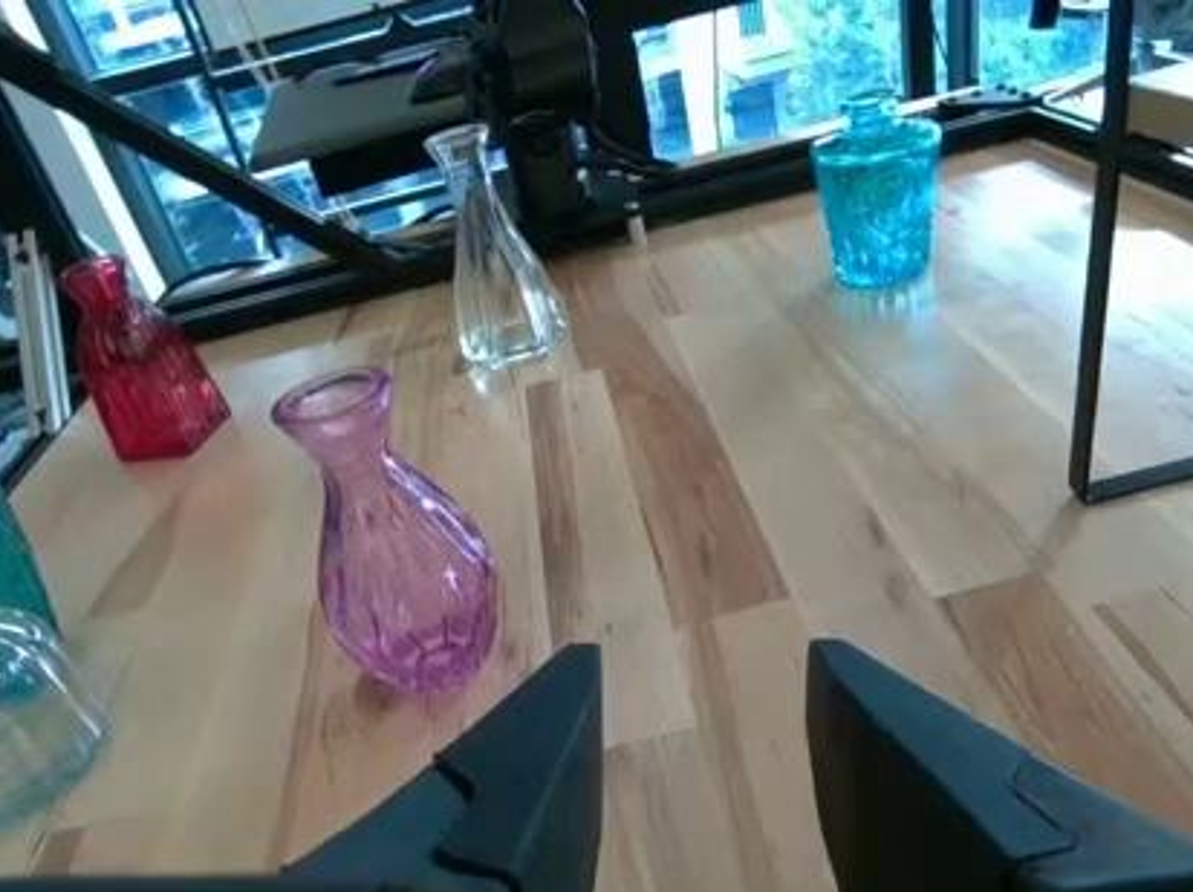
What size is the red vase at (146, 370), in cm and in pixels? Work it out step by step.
Physical size ~ 11.7 cm
Edges: (98, 257), (182, 453)
Size in pixels = sqrt((182 - 98)**2 + (453 - 257)**2) = 213 px
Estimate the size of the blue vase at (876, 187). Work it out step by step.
Physical size ~ 10.4 cm
Edges: (876, 90), (876, 284)
Size in pixels = 284 - 90 = 194 px
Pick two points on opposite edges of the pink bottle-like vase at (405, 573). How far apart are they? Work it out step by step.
Physical size ~ 11.0 cm
Edges: (351, 371), (436, 690)
Size in pixels = sqrt((436 - 351)**2 + (690 - 371)**2) = 330 px
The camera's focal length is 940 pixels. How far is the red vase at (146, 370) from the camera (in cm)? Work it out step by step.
Depth = focal length * physical size / size in pixels = 940 * 11.7 / 213 = 51.6 cm
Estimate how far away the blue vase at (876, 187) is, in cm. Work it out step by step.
Depth = focal length * physical size / size in pixels = 940 * 10.4 / 194 = 50.4 cm
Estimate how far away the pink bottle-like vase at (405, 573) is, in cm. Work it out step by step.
Depth = focal length * physical size / size in pixels = 940 * 11.0 / 330 = 31.3 cm
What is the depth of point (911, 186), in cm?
51.2
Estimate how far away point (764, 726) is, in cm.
29.1
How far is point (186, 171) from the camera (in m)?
0.656
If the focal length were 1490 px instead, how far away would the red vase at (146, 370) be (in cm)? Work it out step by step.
Depth = focal length * physical size / size in pixels = 1490 * 11.7 / 213 = 81.8 cm
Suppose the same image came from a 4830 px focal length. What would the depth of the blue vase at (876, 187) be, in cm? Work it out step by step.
Depth = focal length * physical size / size in pixels = 4830 * 10.4 / 194 = 258.9 cm
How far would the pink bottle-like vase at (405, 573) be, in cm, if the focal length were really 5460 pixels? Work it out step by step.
Depth = focal length * physical size / size in pixels = 5460 * 11.0 / 330 = 182.0 cm
